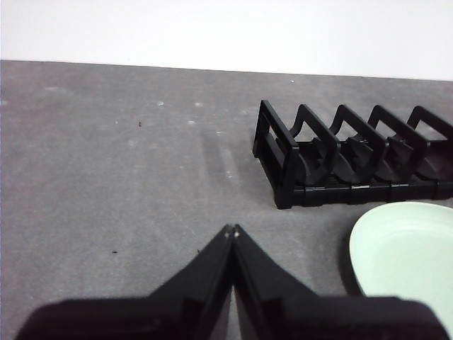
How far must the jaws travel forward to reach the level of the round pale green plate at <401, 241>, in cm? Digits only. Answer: 16.4
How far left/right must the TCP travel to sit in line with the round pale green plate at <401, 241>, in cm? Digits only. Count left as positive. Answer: -17.0
